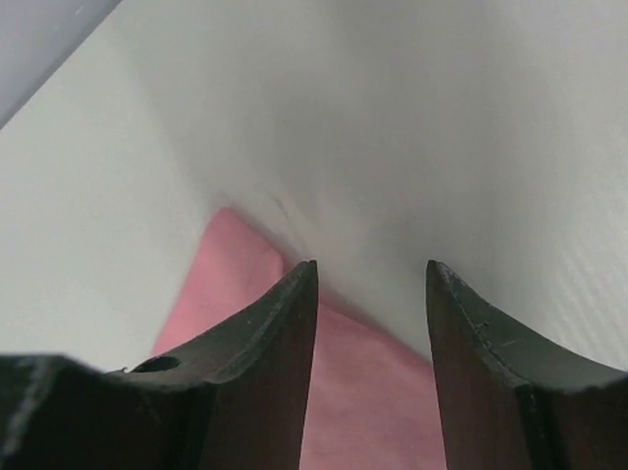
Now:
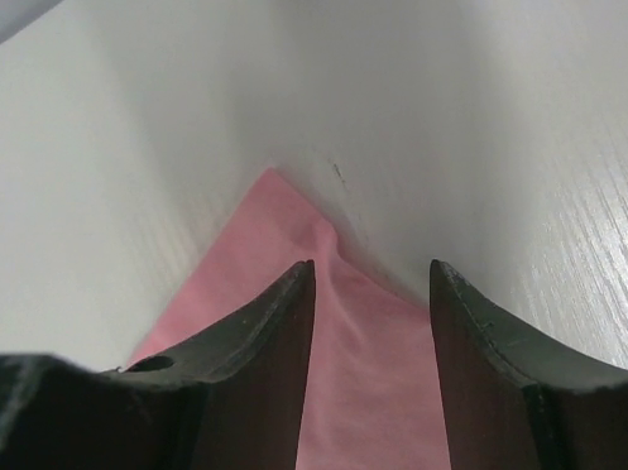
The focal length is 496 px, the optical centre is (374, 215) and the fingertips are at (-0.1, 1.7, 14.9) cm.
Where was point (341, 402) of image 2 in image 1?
[312, 417]
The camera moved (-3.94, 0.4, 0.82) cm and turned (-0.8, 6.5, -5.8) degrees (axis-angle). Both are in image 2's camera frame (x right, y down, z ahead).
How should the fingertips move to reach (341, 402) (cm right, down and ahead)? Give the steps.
Match in image 1: (312, 417)
Lens distortion: small
Corrected for the turn = (312, 417) rotated by (0.8, -6.5, 5.8) degrees = (234, 403)
Shift in x = 234 - 341 = -107 px
Pixels from centre = 234 - 374 = -140 px
Depth = (focal length × move right - pixels from centre × move ahead) / shift = (496 × (-3.94) - (-140) × 0.82) / (-107) = (-1954.24 - (-114.8)) / (-107) = -1839.44 / (-107) = 17.2 cm
Right of the camera = (x - centre x) × depth / focal length = (341 - 374) × 17.2 / 496 = -1.1 cm
Down from the camera = (y - centre y) × depth / focal length = (402 - 215) × 17.2 / 496 = 6.5 cm
Offset = (right, down, depth) - fingertips = (-1.1, 6.5, 17.2) - (-0.1, 1.7, 14.9) = (-1.0, 4.8, 2.3) cm
Is that point where the fingertips would close? no
